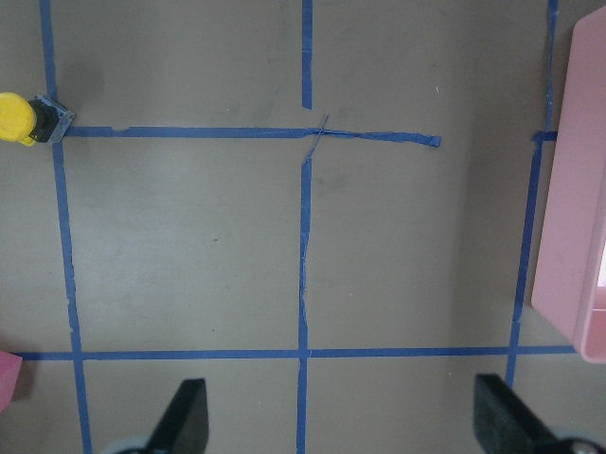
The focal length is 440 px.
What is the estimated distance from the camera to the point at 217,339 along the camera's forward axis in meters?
0.475

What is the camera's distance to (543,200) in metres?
0.459

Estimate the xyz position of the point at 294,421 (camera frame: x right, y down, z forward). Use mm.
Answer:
(-12, 219, 499)

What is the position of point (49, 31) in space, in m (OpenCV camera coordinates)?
(-0.237, -0.183, 0.406)

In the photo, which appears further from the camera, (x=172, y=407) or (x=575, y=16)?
(x=575, y=16)

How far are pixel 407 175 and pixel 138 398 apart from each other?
14.90 inches

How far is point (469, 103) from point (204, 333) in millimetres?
362

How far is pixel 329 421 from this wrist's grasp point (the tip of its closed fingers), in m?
0.377

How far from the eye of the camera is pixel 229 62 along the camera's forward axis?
1.372ft

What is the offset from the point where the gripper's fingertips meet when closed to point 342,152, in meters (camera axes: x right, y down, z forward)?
(0.026, -0.134, 0.280)

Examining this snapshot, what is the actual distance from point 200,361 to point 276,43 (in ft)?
1.110

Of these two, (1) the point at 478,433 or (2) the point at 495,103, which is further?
(2) the point at 495,103

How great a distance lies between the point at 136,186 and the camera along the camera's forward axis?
438 millimetres

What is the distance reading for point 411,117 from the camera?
0.436 metres

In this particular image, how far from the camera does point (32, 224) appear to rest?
0.441m

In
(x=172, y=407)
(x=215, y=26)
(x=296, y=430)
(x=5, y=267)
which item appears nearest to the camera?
(x=172, y=407)

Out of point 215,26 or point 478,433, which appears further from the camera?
point 215,26

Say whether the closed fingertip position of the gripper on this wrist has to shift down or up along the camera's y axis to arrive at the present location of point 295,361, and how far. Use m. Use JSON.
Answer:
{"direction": "down", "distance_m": 0.089}

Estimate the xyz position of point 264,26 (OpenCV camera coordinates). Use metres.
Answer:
(-0.037, -0.190, 0.413)

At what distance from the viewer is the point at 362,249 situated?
46.1 centimetres

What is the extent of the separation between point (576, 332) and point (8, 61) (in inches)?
22.79

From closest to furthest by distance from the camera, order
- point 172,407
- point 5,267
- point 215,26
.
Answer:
point 172,407, point 215,26, point 5,267

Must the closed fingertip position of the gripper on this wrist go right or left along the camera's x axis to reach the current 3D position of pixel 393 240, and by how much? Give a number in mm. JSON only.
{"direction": "right", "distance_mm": 81}

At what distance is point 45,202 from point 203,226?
157mm

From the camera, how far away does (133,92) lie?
420 mm

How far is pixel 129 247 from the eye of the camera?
0.450 metres

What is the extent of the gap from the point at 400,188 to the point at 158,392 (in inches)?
13.51
